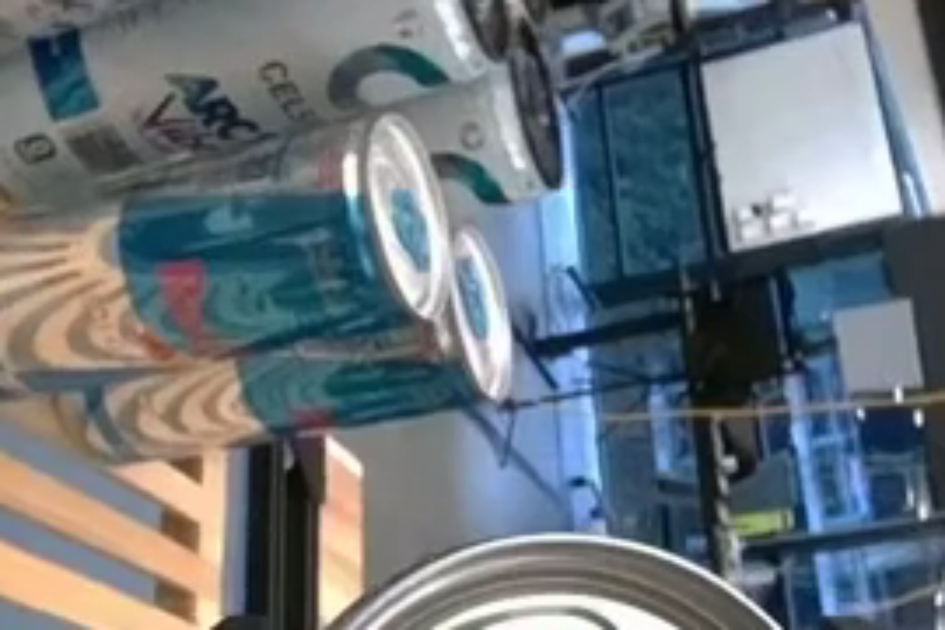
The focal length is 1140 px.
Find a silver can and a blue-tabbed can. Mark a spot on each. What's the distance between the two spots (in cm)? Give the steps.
Silver can: at (358, 22), depth ≈ 28.3 cm
Blue-tabbed can: at (274, 250), depth ≈ 26.3 cm
Difference in the image plane ≈ 6.4 cm
Depth difference = 28.3 − 26.3 = 2.0 cm
Straight-line distance = √(difference in the image plane² + depth difference²) = √(6.4² + 2.0²) = 6.7 cm
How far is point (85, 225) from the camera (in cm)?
27.8
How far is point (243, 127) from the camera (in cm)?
30.9
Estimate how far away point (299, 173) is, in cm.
26.2
